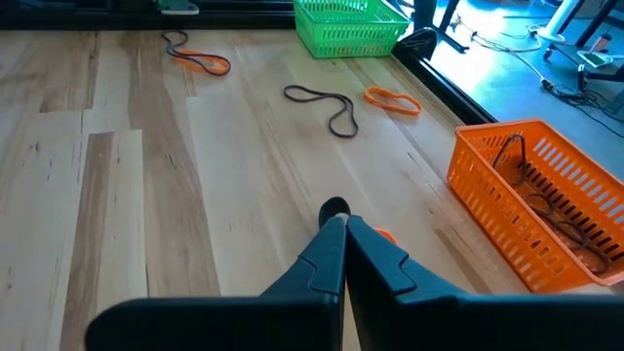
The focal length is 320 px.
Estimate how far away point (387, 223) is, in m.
0.268
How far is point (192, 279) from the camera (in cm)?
21.1
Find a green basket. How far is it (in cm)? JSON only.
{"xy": [347, 28], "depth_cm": 42.6}
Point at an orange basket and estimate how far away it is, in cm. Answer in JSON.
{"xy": [553, 267], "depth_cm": 21.7}
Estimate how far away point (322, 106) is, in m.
0.373
